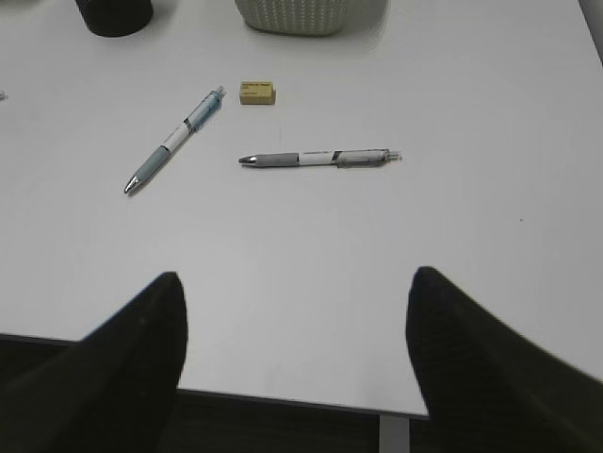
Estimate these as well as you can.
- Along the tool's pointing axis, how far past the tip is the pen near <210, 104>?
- about 14.0 in
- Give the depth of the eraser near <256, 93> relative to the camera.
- about 17.9 in
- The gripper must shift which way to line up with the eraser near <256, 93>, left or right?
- left
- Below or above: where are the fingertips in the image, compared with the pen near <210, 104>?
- below
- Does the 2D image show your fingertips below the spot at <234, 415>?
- no
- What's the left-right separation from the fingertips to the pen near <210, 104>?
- 3.1 in left
